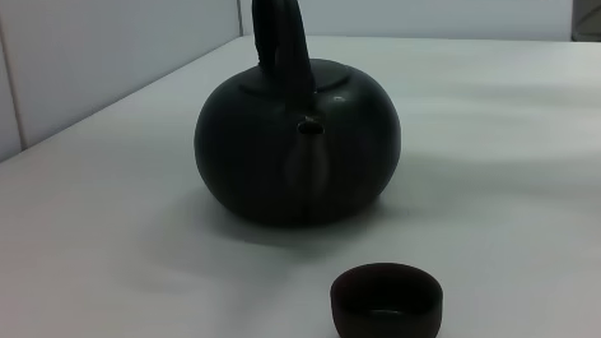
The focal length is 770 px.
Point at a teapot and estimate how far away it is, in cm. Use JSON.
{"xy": [298, 135], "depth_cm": 39.3}
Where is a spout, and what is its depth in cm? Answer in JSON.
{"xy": [306, 163], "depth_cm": 41.9}
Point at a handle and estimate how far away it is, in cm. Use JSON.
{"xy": [275, 5], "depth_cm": 44.5}
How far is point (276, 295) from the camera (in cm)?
41.3
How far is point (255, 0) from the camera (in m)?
0.52
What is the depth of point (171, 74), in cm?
85.1
